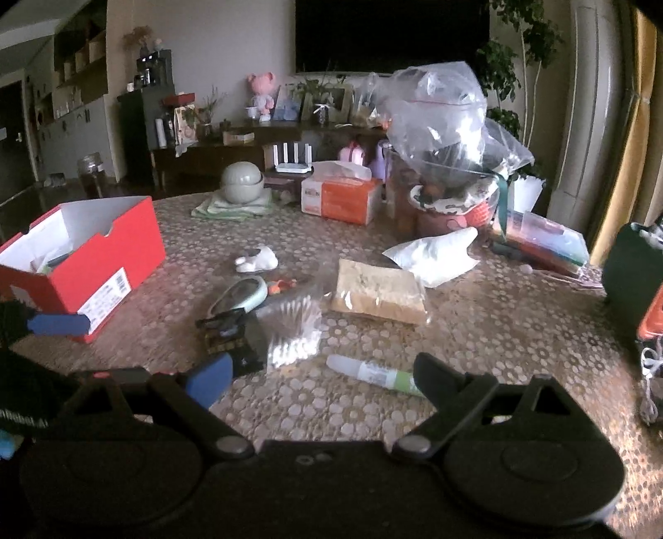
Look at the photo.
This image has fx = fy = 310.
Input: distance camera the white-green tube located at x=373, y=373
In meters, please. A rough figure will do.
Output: 0.27
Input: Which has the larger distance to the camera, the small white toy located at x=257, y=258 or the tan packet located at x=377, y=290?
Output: small white toy
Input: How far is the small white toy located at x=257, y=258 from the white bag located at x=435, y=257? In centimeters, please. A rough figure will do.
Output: 25
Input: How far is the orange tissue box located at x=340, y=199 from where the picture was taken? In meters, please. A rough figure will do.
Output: 0.53
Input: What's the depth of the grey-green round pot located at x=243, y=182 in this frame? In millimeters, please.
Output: 574
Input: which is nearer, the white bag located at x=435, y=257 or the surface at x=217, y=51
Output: white bag located at x=435, y=257
